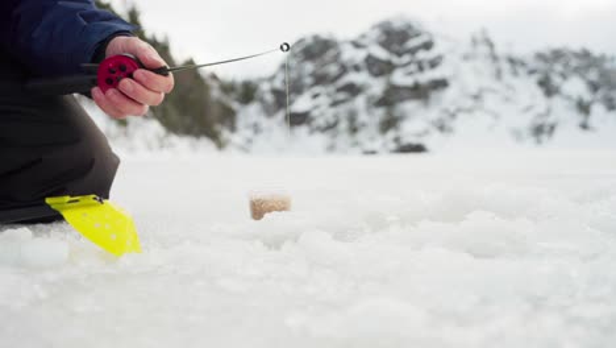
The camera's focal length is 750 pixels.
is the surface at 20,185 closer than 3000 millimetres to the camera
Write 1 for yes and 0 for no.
1
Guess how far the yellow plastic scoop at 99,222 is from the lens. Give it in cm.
It's about 98.3 centimetres away.
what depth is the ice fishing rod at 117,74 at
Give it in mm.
The ice fishing rod at 117,74 sits about 1029 millimetres away.
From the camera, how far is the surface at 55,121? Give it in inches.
It's roughly 48.8 inches from the lens.
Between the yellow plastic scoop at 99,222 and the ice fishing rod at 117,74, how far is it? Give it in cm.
I get 20.4 centimetres.
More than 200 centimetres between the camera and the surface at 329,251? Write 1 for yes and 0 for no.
0
